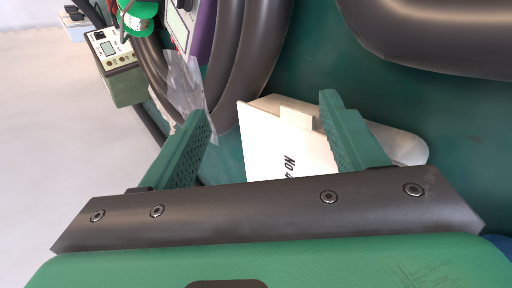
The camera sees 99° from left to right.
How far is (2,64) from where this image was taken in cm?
125.9

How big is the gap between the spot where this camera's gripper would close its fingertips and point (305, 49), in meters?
0.071

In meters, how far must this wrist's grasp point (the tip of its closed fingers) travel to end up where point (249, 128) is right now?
0.056

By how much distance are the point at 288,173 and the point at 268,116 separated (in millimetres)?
51

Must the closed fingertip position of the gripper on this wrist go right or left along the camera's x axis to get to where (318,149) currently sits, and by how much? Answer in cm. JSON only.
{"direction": "right", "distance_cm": 3.8}

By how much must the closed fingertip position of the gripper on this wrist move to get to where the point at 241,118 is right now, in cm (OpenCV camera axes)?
(-1.8, -0.3, 5.9)

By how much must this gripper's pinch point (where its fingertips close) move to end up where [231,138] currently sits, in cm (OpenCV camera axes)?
(-4.3, 1.3, 20.0)

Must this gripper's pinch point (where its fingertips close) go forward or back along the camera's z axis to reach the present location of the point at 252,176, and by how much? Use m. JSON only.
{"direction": "forward", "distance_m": 0.089}

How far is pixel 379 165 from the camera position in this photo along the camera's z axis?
80 mm

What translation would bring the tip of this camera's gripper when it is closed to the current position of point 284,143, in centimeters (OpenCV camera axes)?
(1.9, 2.1, 2.2)

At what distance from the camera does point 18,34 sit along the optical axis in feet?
5.222

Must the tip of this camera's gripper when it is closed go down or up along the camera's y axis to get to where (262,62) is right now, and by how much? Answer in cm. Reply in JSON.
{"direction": "up", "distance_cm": 4.7}

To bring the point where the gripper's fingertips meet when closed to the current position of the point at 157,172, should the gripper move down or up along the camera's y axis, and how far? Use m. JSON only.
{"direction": "down", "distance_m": 0.035}

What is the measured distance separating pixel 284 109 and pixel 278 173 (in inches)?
2.53

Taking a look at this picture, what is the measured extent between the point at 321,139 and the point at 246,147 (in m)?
0.099

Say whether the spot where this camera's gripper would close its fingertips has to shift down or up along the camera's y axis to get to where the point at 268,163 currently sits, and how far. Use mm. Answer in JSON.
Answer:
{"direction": "down", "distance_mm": 40}

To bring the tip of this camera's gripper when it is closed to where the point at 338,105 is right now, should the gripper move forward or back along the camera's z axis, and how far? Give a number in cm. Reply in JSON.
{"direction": "back", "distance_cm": 3.2}

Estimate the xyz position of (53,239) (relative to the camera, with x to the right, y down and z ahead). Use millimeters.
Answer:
(-551, 260, 595)

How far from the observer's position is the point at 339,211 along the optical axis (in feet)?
0.179

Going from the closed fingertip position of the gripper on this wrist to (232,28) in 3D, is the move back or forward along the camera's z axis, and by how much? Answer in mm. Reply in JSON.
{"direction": "forward", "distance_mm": 39}
